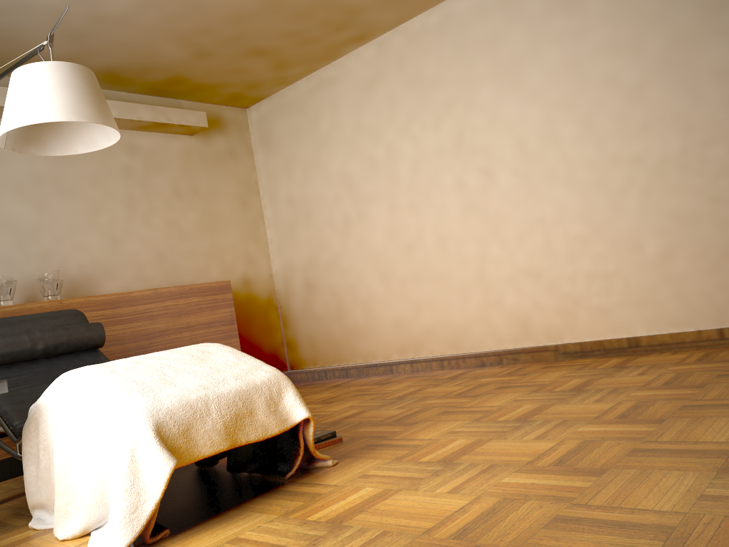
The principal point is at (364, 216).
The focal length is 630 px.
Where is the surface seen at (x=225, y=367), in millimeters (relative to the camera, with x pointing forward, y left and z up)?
(2215, 490, -532)

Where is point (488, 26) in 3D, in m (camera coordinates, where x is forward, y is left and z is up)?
(4.10, -0.81, 1.24)

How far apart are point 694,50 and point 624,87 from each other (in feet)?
1.27

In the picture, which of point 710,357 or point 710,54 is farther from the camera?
point 710,54

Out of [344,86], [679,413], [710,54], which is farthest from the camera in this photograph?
[344,86]

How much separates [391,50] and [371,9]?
452 mm

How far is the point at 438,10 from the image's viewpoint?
14.3 feet

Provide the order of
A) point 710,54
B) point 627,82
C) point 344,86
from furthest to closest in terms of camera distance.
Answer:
point 344,86 > point 627,82 > point 710,54

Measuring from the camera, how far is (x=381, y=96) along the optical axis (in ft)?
15.4

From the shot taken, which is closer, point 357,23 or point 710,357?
point 710,357

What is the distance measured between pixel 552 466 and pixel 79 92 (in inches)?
83.6

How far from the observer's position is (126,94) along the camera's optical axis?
4.88 meters

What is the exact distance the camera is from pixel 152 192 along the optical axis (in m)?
4.86

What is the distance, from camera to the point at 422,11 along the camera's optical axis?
4417 millimetres

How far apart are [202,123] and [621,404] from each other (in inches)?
150

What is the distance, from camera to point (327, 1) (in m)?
4.01

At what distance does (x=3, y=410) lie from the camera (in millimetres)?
2554

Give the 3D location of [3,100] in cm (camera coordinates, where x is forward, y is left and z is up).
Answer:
(397, 227, 73)

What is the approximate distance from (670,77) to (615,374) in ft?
5.27

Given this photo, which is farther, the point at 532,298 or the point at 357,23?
the point at 357,23

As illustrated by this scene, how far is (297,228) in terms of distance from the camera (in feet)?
17.5

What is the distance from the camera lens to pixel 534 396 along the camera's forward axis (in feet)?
9.40

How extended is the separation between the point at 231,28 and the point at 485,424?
9.76ft
